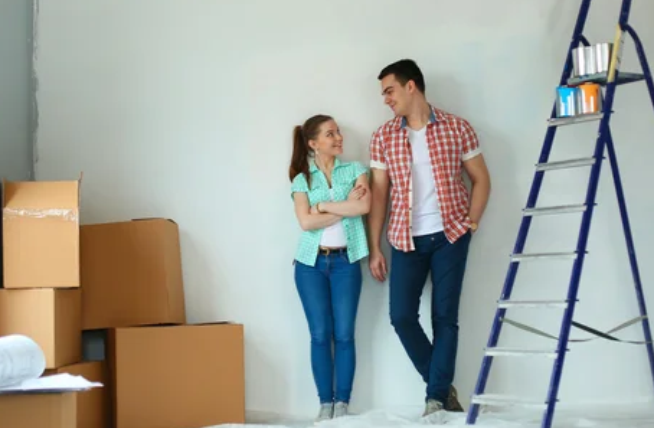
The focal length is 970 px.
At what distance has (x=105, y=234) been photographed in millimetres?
4383

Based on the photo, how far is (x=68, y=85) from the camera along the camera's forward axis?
4.80 m

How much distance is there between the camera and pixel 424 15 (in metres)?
4.79

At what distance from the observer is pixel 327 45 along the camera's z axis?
4.79 metres

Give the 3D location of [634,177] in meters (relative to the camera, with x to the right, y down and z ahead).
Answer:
(1.49, -0.17, 4.72)

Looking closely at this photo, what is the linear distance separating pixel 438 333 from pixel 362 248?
529 mm

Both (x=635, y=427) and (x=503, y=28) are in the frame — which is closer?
(x=635, y=427)

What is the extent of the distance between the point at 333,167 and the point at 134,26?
4.03 feet

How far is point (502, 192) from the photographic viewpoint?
4.72 meters

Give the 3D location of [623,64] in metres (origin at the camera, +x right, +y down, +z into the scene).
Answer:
(1.45, -0.73, 4.76)

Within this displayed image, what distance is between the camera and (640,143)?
472 cm

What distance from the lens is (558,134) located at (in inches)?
186

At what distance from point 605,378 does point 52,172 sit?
2862mm

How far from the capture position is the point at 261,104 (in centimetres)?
478

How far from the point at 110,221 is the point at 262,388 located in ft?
3.62

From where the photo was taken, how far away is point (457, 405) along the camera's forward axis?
4.48 meters

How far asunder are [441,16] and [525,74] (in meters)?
0.50

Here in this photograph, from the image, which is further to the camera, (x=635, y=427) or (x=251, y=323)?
(x=251, y=323)

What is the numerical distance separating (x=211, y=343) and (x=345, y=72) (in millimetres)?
1489

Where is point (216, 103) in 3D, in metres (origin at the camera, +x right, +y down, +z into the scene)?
(-0.54, -0.55, 4.79)

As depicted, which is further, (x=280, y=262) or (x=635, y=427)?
(x=280, y=262)
